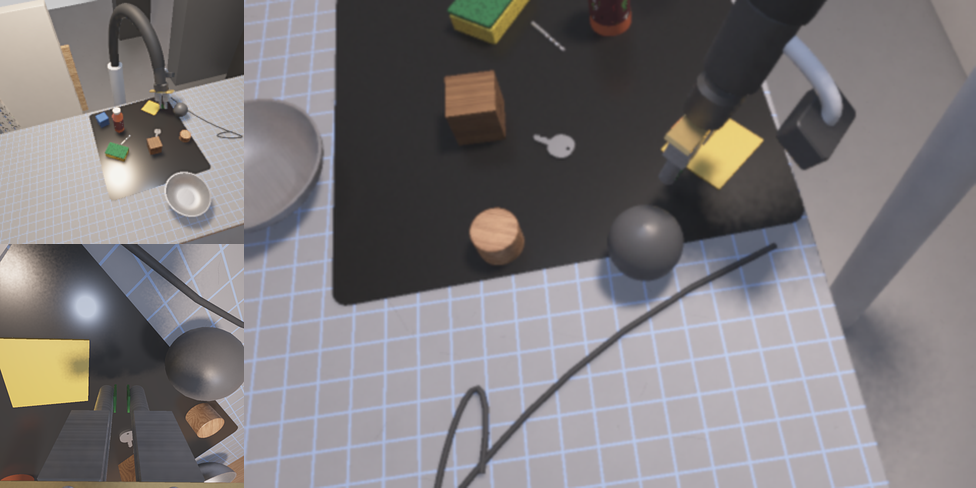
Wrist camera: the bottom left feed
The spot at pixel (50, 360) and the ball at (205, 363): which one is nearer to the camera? the ball at (205, 363)
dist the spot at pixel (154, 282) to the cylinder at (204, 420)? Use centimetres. 19.3 centimetres
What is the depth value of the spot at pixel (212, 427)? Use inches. 8.9 inches
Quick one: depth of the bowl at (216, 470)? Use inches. 13.2 inches
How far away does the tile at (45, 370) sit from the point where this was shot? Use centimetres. 13.8 centimetres
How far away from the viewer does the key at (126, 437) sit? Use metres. 0.229 metres
